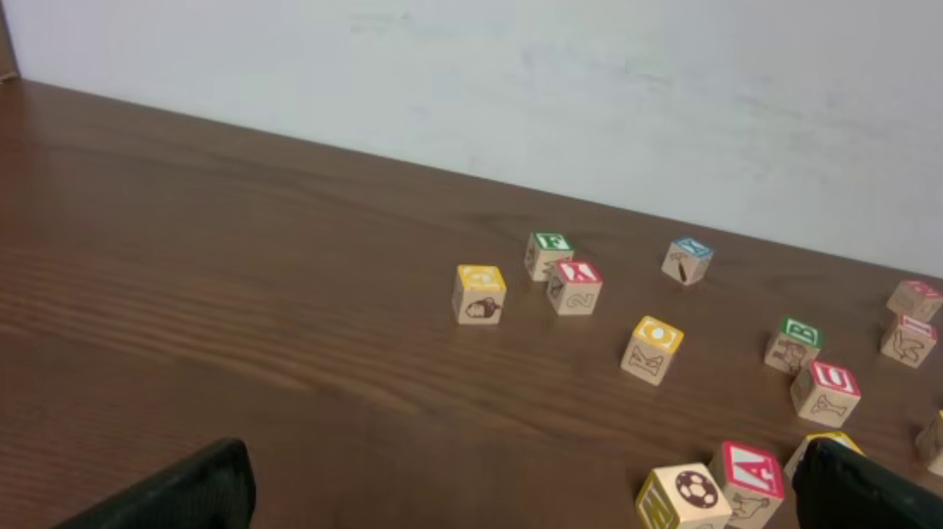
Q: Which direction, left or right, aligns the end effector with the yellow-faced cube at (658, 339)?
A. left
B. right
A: B.
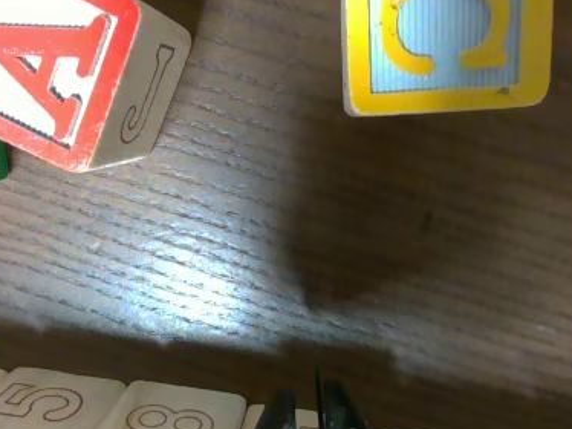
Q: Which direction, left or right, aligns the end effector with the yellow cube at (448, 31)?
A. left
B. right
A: B.
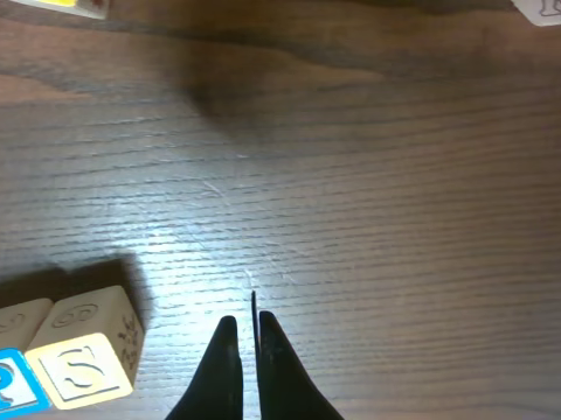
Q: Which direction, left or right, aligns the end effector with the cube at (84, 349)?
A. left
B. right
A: A.
